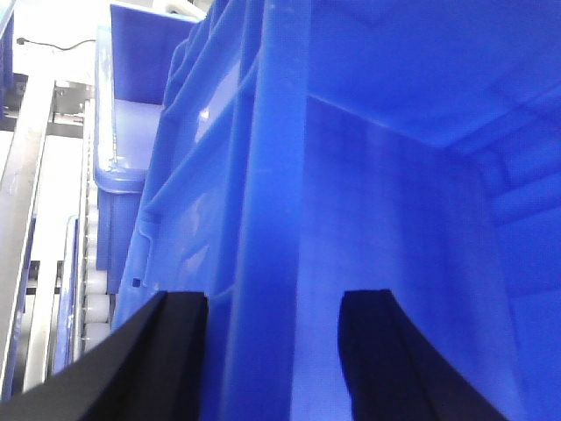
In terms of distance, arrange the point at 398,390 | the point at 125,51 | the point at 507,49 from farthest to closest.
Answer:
the point at 125,51 → the point at 507,49 → the point at 398,390

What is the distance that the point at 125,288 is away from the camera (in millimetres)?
258

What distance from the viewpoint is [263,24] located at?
0.423ft

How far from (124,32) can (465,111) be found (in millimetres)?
509

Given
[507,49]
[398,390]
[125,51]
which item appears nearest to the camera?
[398,390]

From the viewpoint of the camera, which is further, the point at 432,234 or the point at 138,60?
the point at 138,60

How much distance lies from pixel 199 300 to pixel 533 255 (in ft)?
1.064

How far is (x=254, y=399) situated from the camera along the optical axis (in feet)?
0.278

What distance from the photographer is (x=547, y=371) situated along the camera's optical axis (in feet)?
1.036

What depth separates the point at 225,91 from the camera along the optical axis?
0.609ft

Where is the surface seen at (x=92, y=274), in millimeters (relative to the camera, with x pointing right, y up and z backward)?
(-205, -97, -502)

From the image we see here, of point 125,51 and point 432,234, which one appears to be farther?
point 125,51

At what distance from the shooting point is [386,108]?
343 millimetres

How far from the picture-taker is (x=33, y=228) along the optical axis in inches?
17.92

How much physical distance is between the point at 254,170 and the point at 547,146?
0.316 metres

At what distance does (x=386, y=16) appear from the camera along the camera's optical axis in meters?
0.286

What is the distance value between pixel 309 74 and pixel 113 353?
258 millimetres

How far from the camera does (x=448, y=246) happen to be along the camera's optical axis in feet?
1.152

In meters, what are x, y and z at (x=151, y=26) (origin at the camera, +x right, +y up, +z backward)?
(-0.178, 0.246, -0.650)

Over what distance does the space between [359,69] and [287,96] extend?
0.187 metres

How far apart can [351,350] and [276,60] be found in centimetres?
7.4

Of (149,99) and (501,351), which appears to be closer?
(501,351)

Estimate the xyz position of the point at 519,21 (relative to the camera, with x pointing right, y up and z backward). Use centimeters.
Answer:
(15.6, 10.7, -27.3)
